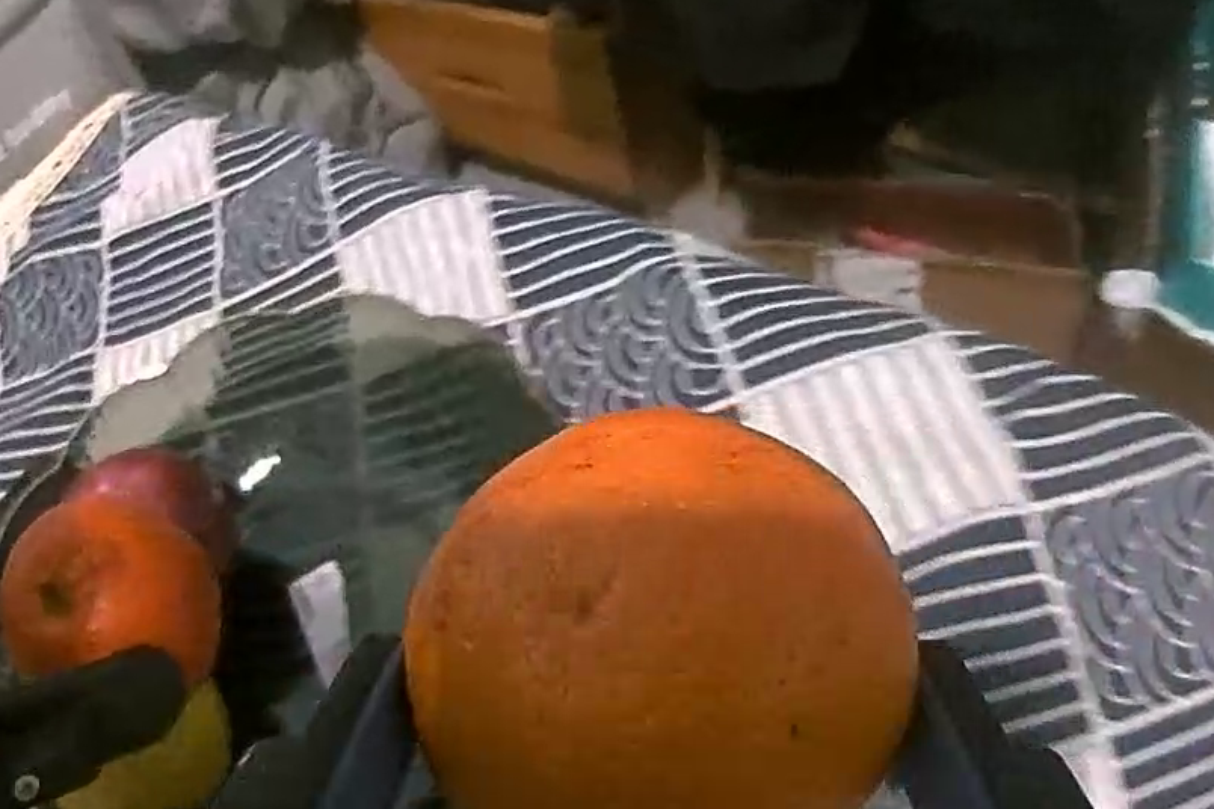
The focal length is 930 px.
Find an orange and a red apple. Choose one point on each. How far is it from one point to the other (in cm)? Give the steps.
Orange: pixel (662, 633), depth ≈ 9.0 cm
Red apple: pixel (159, 483), depth ≈ 28.9 cm
Gap in the image plane ≈ 17.0 cm
Depth gap = 28.9 − 9.0 = 19.9 cm
Distance = √(gap in the image plane² + depth gap²) = √(17.0² + 19.9²) = 26.2 cm
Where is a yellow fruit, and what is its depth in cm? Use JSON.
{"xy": [166, 776], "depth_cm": 23.7}
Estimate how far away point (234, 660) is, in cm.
30.4
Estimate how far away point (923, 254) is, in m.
0.657
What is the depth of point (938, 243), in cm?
68.0
